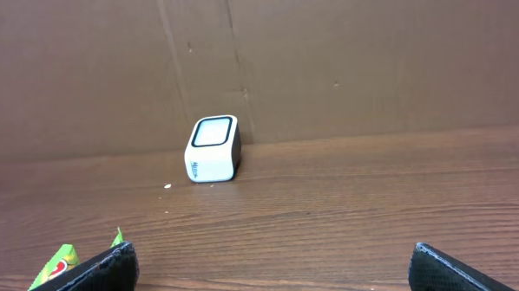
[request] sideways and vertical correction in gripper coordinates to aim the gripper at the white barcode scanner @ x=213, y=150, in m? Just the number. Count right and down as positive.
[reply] [-0.105, 0.130]
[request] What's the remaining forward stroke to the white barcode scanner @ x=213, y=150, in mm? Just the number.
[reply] 387
